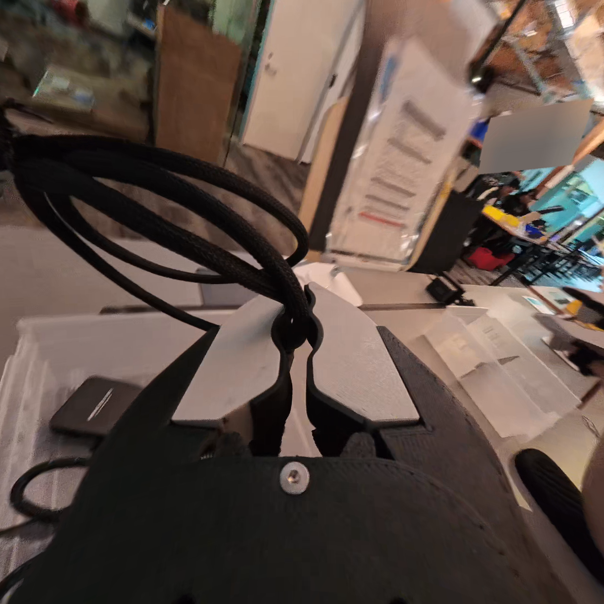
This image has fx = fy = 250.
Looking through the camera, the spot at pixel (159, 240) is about 6.9 cm away.
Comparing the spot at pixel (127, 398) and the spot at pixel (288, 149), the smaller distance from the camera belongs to the spot at pixel (127, 398).
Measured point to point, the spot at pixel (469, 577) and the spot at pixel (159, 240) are 9.2 cm apart.
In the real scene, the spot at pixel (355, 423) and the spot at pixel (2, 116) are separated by 295.9 cm, point to point.
